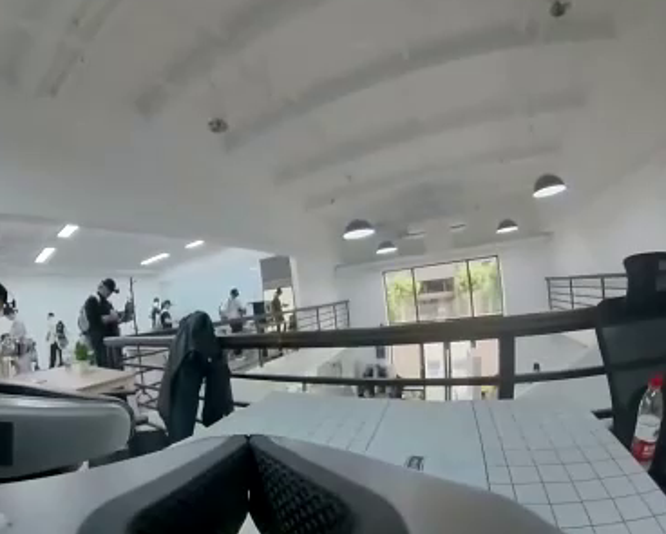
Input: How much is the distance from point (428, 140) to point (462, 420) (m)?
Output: 4.20
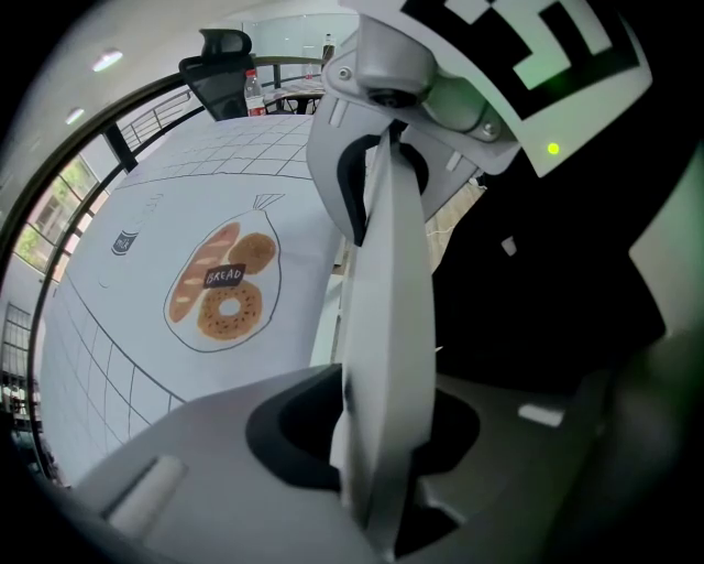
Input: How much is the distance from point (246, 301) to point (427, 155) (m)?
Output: 0.17
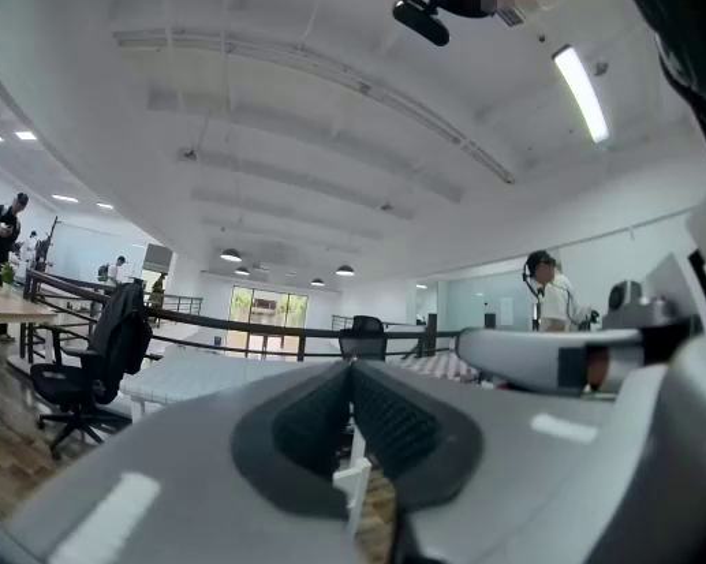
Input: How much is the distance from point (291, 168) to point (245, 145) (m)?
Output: 0.88
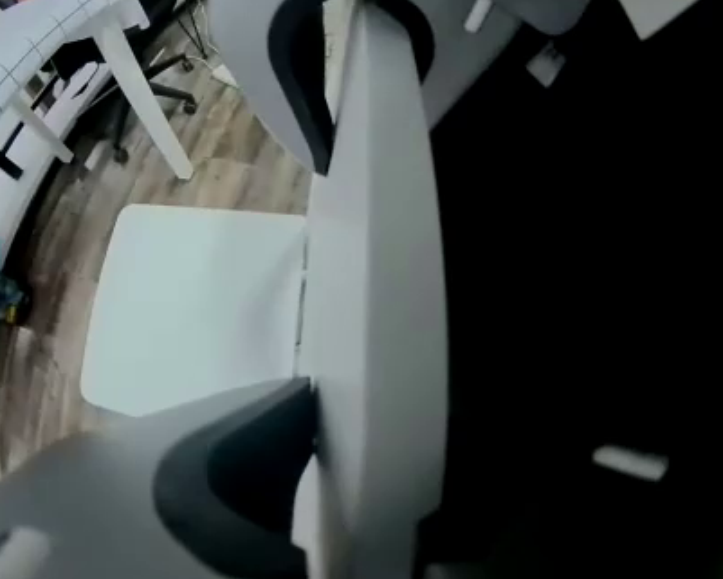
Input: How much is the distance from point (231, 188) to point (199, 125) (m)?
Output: 0.38
